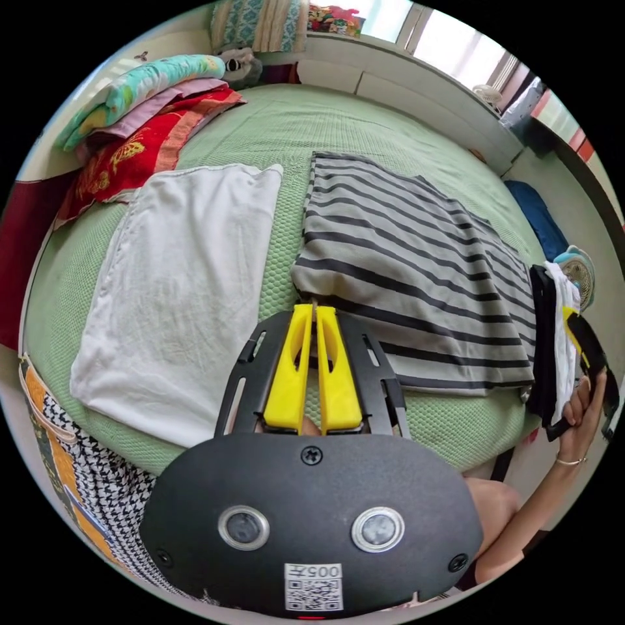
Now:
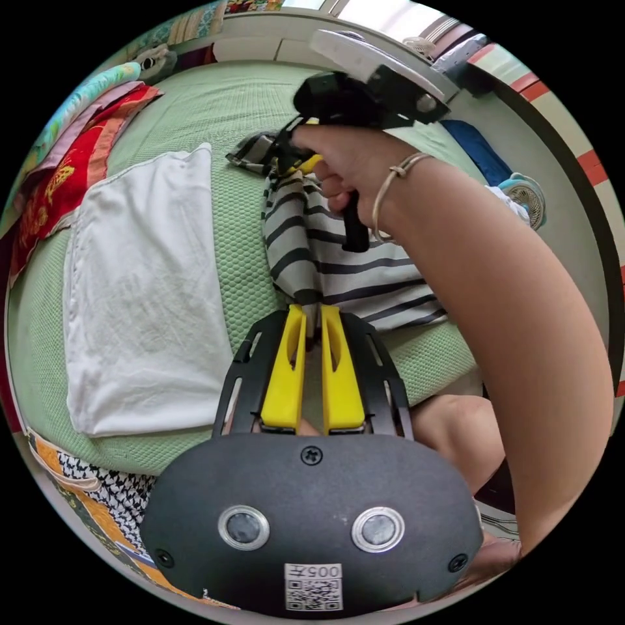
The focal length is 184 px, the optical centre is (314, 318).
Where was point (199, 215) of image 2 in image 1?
[255, 242]
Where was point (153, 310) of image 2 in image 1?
[183, 324]
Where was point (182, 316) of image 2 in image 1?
[210, 341]
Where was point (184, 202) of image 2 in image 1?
[243, 222]
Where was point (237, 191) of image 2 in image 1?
[301, 225]
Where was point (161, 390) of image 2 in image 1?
[167, 401]
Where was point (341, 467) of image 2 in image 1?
on the gripper
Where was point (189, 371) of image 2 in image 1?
[201, 396]
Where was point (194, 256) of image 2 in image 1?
[239, 284]
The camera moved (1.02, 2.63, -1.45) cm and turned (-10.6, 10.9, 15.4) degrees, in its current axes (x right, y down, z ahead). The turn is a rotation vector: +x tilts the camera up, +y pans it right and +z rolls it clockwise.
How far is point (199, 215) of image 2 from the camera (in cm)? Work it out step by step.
In image 1: (255, 242)
Lens distortion: too large to triangulate
Estimated depth ≈ 15.8 cm
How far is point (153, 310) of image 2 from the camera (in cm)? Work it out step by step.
In image 1: (183, 324)
Lens distortion: too large to triangulate
Estimated depth ≈ 14.7 cm
